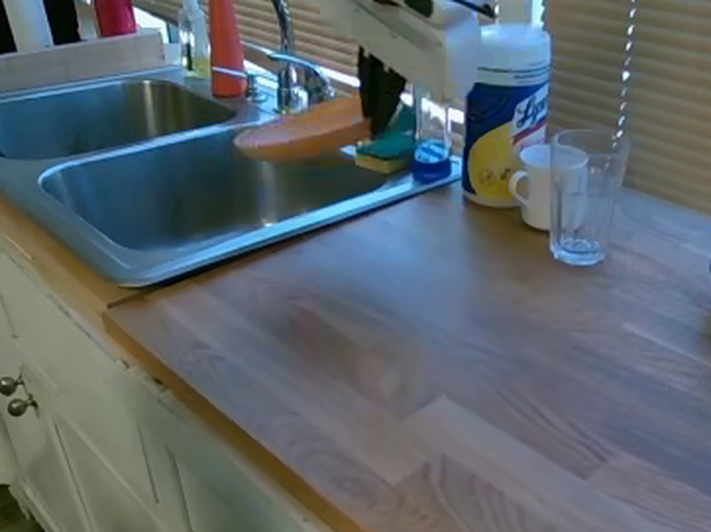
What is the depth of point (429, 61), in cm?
67.4
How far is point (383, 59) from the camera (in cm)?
72.4
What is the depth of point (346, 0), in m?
0.71
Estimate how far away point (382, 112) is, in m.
0.77
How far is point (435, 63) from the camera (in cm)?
67.0
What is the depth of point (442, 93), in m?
0.68
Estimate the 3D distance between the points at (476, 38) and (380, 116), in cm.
15.2
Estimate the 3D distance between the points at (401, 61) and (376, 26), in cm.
3.9
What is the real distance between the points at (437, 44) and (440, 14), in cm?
4.0
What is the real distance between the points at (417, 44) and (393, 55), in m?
0.04
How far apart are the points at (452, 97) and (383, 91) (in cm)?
10.0
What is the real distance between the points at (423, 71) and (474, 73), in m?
0.05
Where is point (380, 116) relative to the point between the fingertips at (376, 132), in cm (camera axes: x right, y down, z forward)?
0.7, -0.8, -3.4
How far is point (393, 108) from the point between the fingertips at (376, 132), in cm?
3.9
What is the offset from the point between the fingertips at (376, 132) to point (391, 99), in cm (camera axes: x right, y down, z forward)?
2.0, -2.1, -4.8
